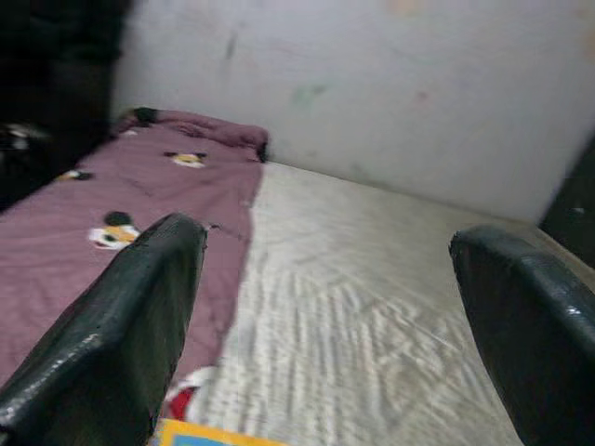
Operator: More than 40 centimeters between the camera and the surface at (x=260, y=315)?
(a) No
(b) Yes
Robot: b
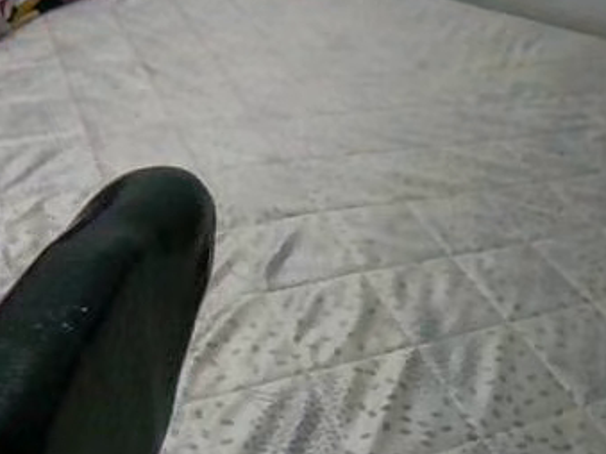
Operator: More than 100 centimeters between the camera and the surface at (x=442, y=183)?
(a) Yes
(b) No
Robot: b
